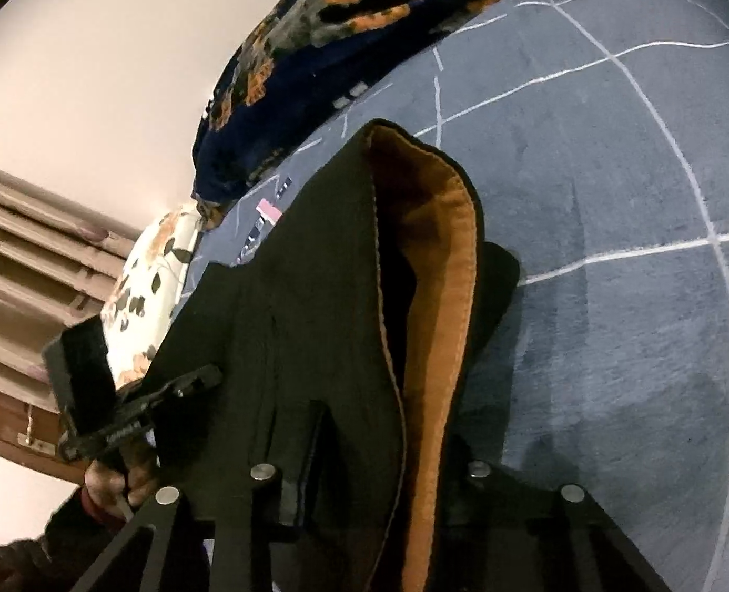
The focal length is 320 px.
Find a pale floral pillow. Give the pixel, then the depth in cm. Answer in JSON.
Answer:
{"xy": [154, 280], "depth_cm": 64.7}

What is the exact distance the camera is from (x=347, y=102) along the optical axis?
328 mm

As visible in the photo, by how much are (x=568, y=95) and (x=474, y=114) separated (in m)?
0.06

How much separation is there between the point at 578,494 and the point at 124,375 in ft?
2.73

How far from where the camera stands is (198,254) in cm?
65.2

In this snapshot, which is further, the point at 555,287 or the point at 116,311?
the point at 116,311

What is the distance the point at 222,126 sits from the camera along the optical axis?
37.1cm

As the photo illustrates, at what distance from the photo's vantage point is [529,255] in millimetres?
120

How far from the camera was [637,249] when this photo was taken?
0.279 feet

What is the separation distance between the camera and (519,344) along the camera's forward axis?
109 mm

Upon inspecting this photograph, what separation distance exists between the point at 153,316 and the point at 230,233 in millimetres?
331

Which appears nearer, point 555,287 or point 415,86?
point 555,287

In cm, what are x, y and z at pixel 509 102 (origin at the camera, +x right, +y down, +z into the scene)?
(8.6, -11.7, 15.6)

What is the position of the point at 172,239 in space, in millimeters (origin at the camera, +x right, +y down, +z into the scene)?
(-457, -144, 675)

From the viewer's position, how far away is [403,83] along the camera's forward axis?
258 millimetres

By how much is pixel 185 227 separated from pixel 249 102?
1.510ft

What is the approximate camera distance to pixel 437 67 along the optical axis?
229 mm

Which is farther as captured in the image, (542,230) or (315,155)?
(315,155)
